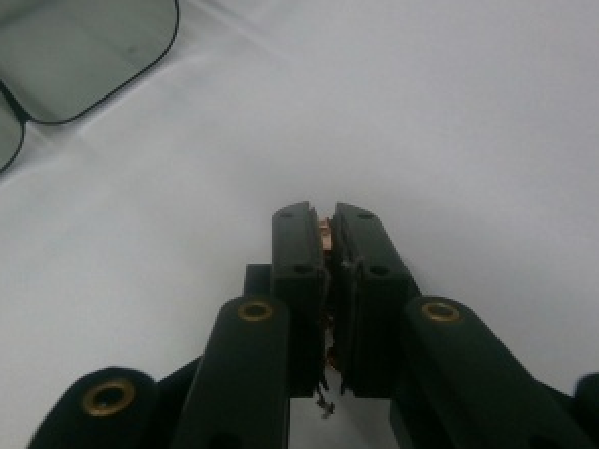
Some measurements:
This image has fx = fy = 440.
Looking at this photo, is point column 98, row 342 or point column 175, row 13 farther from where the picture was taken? Point column 175, row 13.
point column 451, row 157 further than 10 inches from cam No.
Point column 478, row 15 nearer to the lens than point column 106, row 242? No.
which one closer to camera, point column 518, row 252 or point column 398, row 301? Point column 398, row 301.
